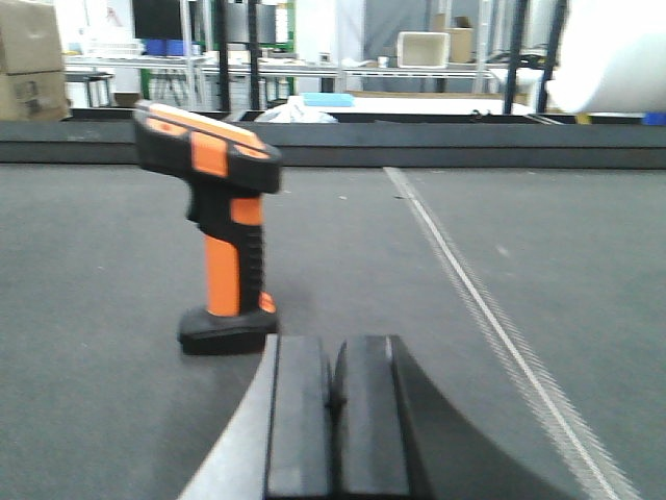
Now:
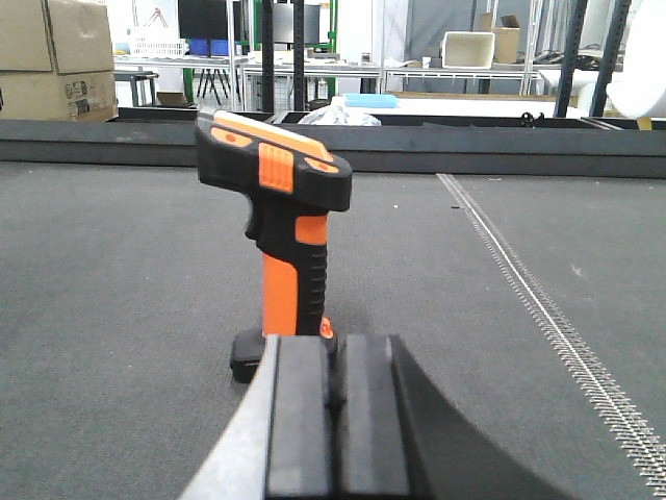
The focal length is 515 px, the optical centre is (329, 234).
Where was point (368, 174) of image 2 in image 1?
[320, 168]
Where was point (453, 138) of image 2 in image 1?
[398, 133]
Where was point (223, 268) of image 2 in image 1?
[174, 256]
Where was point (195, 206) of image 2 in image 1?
[148, 201]
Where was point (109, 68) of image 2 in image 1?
[59, 68]
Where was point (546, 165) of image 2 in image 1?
[485, 157]
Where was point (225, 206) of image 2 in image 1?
[176, 201]
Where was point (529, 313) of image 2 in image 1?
[455, 287]
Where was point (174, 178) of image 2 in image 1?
[128, 175]
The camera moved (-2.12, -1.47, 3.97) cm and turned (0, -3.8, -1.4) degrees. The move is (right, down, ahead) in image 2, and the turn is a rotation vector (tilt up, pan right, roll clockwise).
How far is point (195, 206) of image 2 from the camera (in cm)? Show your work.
Match in image 1: (148, 201)
Lens distortion: small
Corrected for the turn = (148, 201) rotated by (0, 3.8, 1.4) degrees = (186, 198)
Shift in x = 186 − 195 = -9 px, too small to triangulate
Estimated depth ≈ 74.8 cm
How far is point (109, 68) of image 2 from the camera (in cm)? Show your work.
Match in image 1: (59, 68)
Lens distortion: small
Corrected for the turn = (59, 68) rotated by (0, 3.8, 1.4) degrees = (105, 67)
Shift in x = 105 − 109 = -4 px, too small to triangulate
Estimated depth ≈ 119.4 cm
